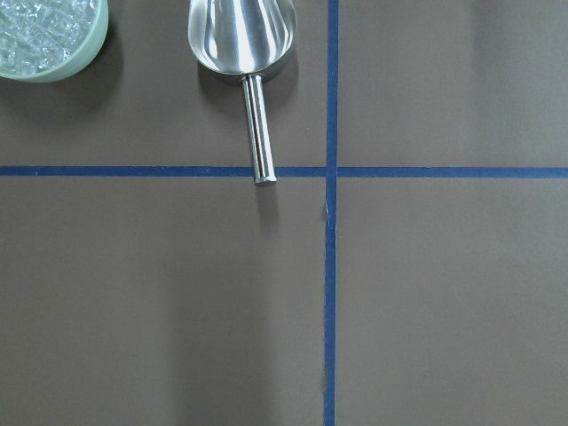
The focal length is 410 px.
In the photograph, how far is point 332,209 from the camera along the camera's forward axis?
1.263ft

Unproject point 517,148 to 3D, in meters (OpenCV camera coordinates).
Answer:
(0.216, -0.059, 0.380)

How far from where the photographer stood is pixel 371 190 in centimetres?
38.4

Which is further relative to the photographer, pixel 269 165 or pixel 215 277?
pixel 215 277

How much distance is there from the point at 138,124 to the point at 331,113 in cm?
18.6

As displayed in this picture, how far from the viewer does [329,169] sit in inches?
15.25

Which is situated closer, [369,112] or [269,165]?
[269,165]

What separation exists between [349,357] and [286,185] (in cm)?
16.9

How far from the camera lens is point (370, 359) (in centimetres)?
37.6

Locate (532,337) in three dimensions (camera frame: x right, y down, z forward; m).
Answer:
(0.224, 0.114, 0.370)

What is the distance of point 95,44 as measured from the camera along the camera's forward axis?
1.193ft

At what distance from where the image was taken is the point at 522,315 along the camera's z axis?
1.220 ft

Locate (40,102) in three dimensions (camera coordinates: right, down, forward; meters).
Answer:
(-0.241, -0.108, 0.403)

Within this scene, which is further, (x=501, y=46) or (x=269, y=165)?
(x=501, y=46)

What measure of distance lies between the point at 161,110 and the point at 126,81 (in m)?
0.046

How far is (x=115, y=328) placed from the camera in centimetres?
38.8

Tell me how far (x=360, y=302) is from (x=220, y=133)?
20.7 cm

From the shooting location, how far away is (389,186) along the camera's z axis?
38.4 cm

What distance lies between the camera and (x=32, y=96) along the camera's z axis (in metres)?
0.404

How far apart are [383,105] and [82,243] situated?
1.037 ft

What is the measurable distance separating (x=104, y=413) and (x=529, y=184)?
45.0cm
